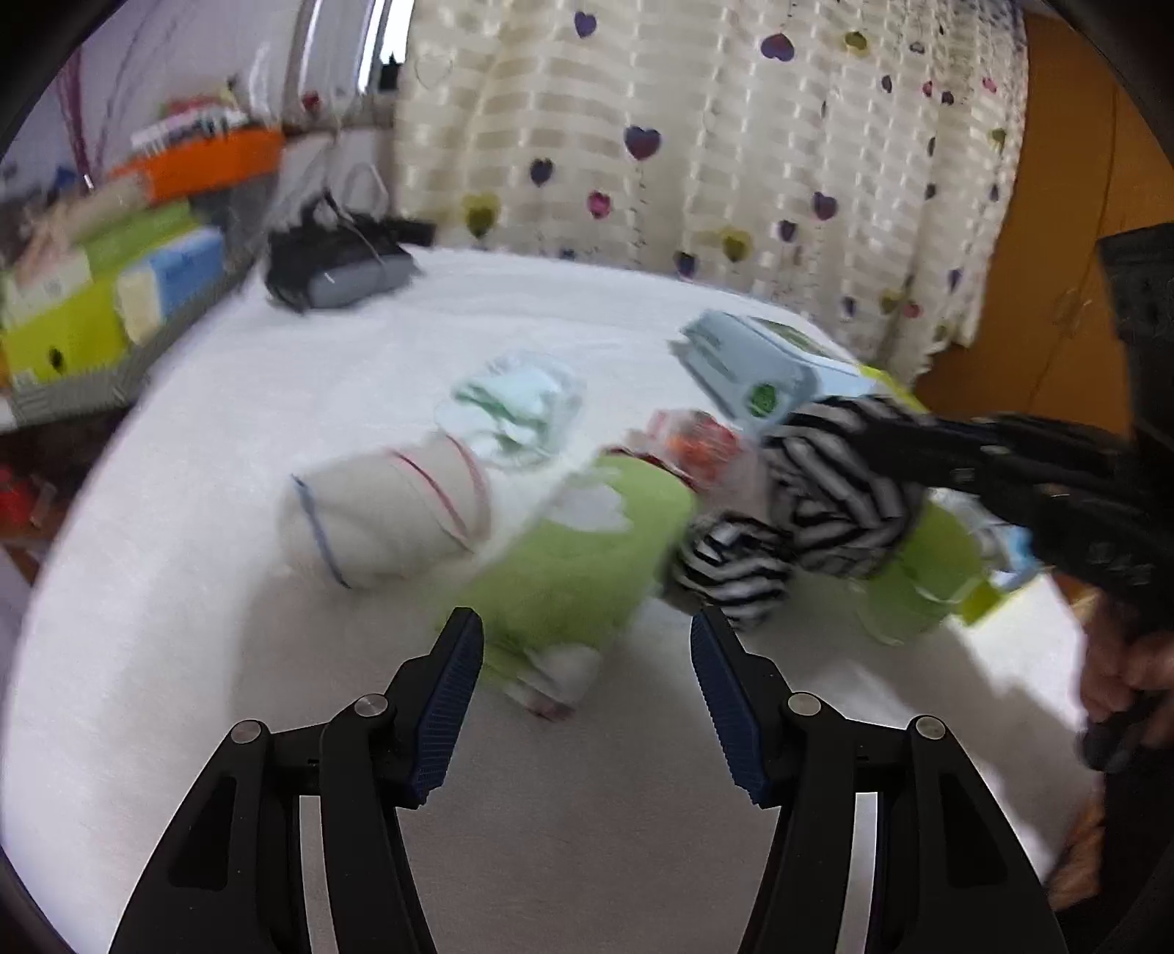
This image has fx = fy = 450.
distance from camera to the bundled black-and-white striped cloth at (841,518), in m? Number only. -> 0.146
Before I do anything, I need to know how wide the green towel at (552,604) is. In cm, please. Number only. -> 4.5
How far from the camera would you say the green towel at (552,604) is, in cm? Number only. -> 13.2
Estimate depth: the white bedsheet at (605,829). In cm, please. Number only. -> 11.3
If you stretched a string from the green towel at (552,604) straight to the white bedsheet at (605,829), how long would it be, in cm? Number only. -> 7.5
